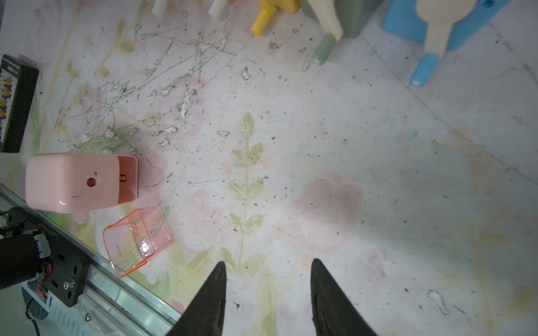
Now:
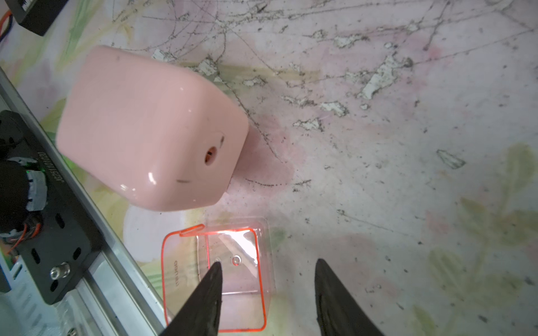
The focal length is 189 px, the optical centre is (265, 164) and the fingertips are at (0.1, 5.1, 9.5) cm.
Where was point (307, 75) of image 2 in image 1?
[155, 117]
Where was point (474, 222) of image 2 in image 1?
[240, 160]
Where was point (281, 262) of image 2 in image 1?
[172, 222]
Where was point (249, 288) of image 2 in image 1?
[162, 244]
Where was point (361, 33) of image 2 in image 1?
[171, 84]
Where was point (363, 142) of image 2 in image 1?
[188, 142]
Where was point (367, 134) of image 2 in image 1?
[188, 137]
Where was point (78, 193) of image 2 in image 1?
[67, 237]
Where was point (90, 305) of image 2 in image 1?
[94, 298]
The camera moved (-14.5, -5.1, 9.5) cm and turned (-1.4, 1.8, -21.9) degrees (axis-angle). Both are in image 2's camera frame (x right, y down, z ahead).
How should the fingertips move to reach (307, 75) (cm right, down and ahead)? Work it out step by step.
In image 1: (155, 117)
Lens distortion: small
Corrected for the turn = (155, 117) rotated by (1.4, -1.8, 21.9) degrees = (173, 71)
Shift in x = 173 - 307 = -134 px
Pixels from centre = 173 - 265 = -92 px
Depth = (focal length * move right - pixels from centre * move ahead) / shift = (189 * (-14.5) - (-92) * 9.5) / (-134) = (-2740.5 - (-874)) / (-134) = -1866.5 / (-134) = 13.9 cm
Right of the camera ~ 3.1 cm
Down from the camera ~ -6.2 cm
From the fingertips = (right, down, depth) - fingertips = (3.1, -6.2, 13.9) - (0.1, 5.1, 9.5) = (3.0, -11.3, 4.4) cm
Between the fingers? no
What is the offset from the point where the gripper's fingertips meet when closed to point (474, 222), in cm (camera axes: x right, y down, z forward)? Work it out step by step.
In image 1: (240, 160)
Lens distortion: small
Corrected for the turn = (240, 160) rotated by (1.4, -1.8, 21.9) degrees = (238, 145)
Shift in x = 238 - 474 = -236 px
Pixels from centre = 238 - 265 = -27 px
Depth = (focal length * move right - pixels from centre * move ahead) / shift = (189 * (-14.5) - (-27) * 9.5) / (-236) = (-2740.5 - (-256.5)) / (-236) = -2484 / (-236) = 10.5 cm
Right of the camera ~ 11.7 cm
Down from the camera ~ 3.1 cm
From the fingertips = (right, down, depth) - fingertips = (11.7, 3.1, 10.5) - (0.1, 5.1, 9.5) = (11.6, -2.0, 1.0) cm
Between the fingers? no
